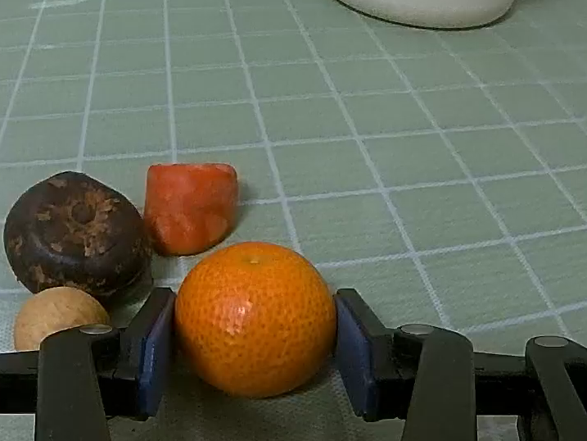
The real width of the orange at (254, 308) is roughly 3.4 cm.
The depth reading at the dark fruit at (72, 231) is 16.4 cm.
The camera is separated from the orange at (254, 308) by 12.2 cm.
